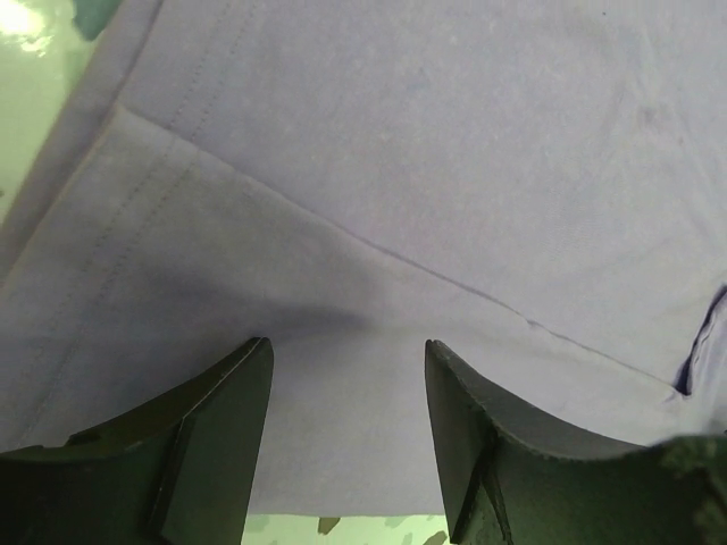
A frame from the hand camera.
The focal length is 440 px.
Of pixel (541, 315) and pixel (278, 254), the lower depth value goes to pixel (278, 254).
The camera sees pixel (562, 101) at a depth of 8 in.
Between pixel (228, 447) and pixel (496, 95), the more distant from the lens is pixel (496, 95).
